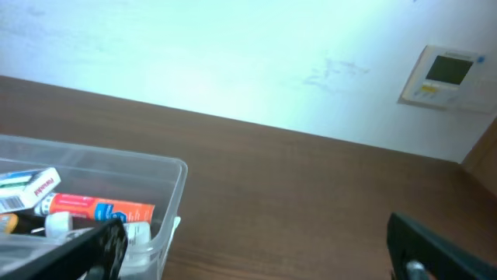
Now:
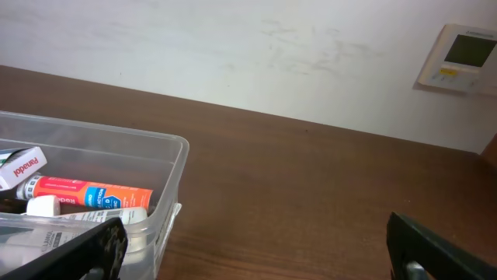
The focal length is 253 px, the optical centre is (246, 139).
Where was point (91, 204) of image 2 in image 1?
[100, 218]
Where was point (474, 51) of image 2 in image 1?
[452, 70]
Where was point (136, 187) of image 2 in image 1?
[140, 202]
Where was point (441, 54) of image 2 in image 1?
[422, 72]
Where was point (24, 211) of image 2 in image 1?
[43, 227]
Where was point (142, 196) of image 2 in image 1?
[145, 211]
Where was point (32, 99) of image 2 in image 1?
[39, 113]
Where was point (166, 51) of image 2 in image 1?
[165, 66]
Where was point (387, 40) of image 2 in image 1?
[373, 58]
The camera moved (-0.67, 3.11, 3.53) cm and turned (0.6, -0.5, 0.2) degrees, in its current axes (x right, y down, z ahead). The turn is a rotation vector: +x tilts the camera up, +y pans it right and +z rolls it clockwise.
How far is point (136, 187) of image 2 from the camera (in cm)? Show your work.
In image 1: (140, 202)
Lens distortion: small
With the camera's turn undone = (140, 202) rotated by (-0.6, 0.5, -0.2) degrees = (143, 205)
Parallax in y = 205 − 187 = 18 px
Pixels from centre = 205 − 139 = 66 px
Depth = (focal length × move down − pixels from centre × move ahead) / parallax = (253 × 3.11 − 66 × 3.53) / 18 = (786.83 − 232.98) / 18 = 553.85 / 18 = 30.8 cm
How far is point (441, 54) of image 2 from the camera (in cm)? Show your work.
In image 1: (422, 72)
Lens distortion: small
With the camera's turn undone = (422, 72) rotated by (-0.6, 0.5, -0.2) degrees = (425, 74)
Parallax in y = 74 − 54 = 20 px
Pixels from centre = 74 − 139 = -65 px
Depth = (focal length × move down − pixels from centre × move ahead) / parallax = (253 × 3.11 − (-65) × 3.53) / 20 = (786.83 − (-229.45)) / 20 = 1016.28 / 20 = 50.8 cm
